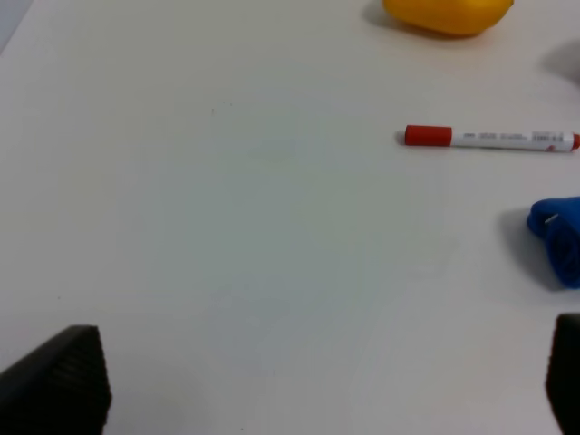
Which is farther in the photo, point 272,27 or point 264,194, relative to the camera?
point 272,27

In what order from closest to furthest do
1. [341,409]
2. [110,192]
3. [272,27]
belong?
[341,409], [110,192], [272,27]

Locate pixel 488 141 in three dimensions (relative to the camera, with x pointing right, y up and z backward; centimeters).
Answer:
(15.9, 6.5, -45.6)

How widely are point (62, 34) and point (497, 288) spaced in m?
0.469

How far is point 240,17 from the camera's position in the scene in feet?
1.890

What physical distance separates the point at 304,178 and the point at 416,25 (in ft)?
0.806

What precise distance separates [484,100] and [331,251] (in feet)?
0.734

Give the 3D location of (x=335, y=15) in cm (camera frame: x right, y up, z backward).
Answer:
(4.3, 21.6, -58.2)

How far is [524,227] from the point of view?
0.409m

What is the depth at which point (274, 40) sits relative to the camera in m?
0.553

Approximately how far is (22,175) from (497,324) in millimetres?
366

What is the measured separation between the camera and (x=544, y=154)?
45.9 centimetres

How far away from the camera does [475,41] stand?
0.557 meters

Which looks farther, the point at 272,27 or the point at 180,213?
the point at 272,27

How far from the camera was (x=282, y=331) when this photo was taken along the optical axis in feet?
1.157

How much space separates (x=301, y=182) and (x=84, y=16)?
0.317 meters

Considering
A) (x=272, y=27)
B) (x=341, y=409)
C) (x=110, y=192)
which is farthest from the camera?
(x=272, y=27)

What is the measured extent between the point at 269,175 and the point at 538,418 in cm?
25.0

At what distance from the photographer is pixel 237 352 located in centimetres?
34.3

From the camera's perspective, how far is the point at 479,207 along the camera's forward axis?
16.54 inches

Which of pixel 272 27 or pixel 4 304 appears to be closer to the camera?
pixel 4 304

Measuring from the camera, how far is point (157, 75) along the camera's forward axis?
20.25 inches

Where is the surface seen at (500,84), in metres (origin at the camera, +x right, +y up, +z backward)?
(0.191, 0.126, -0.515)
